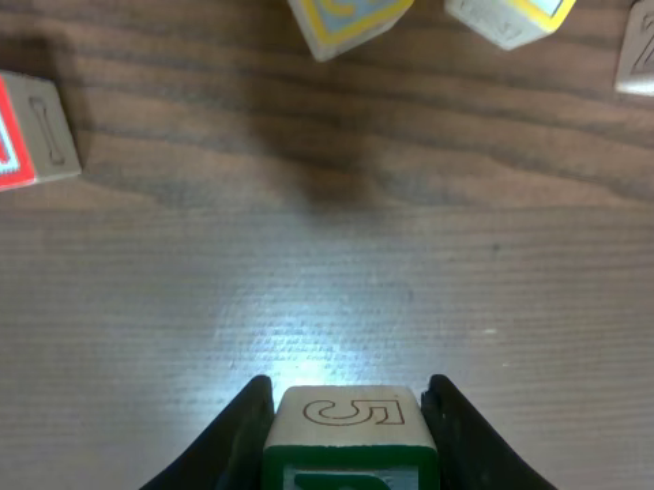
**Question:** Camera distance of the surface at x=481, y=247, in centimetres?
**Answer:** 17.1 centimetres

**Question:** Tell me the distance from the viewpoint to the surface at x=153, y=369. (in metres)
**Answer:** 0.175 metres

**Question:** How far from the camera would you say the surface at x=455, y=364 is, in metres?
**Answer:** 0.183 metres

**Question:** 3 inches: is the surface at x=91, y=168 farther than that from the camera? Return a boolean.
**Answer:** True

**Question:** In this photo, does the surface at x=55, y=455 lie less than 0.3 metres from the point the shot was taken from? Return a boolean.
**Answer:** True

